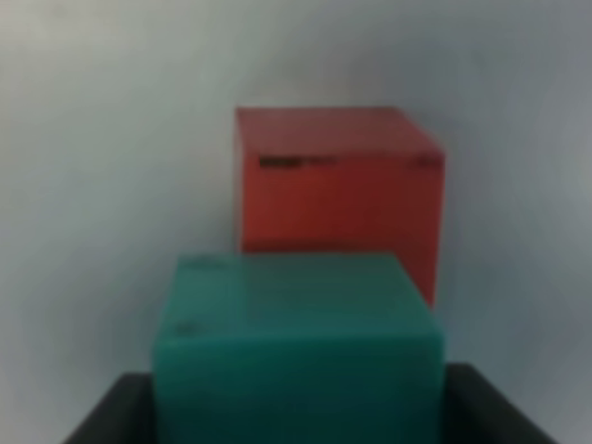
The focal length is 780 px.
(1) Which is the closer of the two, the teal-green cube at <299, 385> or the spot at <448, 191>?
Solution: Closer: the teal-green cube at <299, 385>
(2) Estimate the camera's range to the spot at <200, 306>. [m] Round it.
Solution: It's about 0.11 m away.
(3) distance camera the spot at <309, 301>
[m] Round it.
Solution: Its depth is about 0.11 m.
